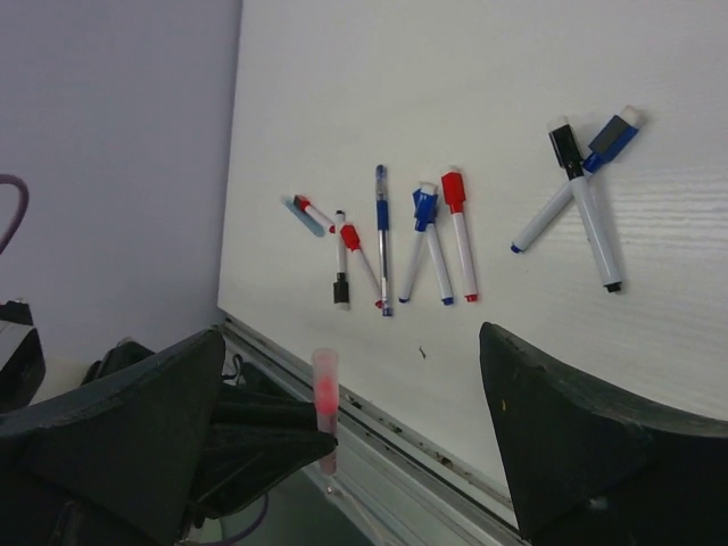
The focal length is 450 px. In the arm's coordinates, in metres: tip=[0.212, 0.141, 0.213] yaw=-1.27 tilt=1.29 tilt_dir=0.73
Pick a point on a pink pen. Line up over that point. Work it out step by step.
Pink pen: pixel (324, 358)
Where the gripper would land: (629, 342)
Offset right in the picture ≈ -0.060 m
Offset up in the picture ≈ -0.008 m
Picture right, in the arm's axes = (cos(yaw), sin(yaw)) = (cos(-1.27), sin(-1.27)) = (0.296, -0.955)
Picture up, in the arm's axes = (-sin(yaw), cos(yaw)) = (0.955, 0.296)
Move = offset right × picture right + offset up × picture up = -0.060 × (0.296, -0.955) + (-0.008) × (0.955, 0.296) = (-0.025, 0.055) m
Goal = tip + move = (0.212, 0.141) + (-0.025, 0.055) = (0.187, 0.196) m
Distance to move = √((-0.025)² + 0.055²) = 0.060 m
Lined up before moving (within 0.02 m)? 0.060 ≥ 0.02, so no
